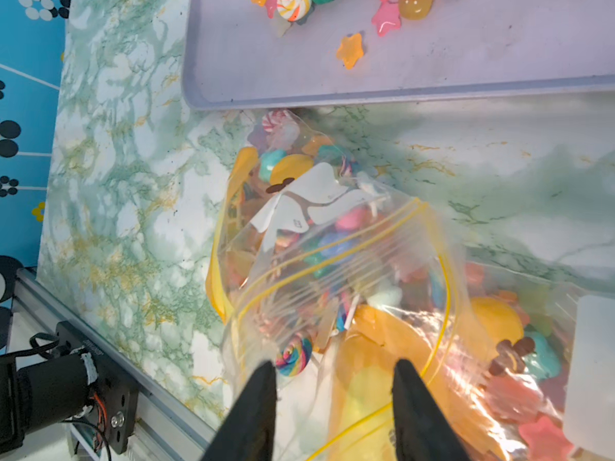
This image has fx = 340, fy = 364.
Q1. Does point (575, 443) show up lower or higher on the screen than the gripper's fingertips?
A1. Lower

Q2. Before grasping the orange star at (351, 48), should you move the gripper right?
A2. Yes

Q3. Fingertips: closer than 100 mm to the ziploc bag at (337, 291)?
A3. Yes

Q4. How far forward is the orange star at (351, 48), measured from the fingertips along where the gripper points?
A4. 186 mm

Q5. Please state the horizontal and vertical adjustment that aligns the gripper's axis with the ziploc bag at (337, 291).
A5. Right 6 mm, down 37 mm

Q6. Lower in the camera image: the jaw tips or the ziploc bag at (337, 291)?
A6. The jaw tips

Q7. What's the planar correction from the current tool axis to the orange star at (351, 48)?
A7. Right 17 mm, up 59 mm

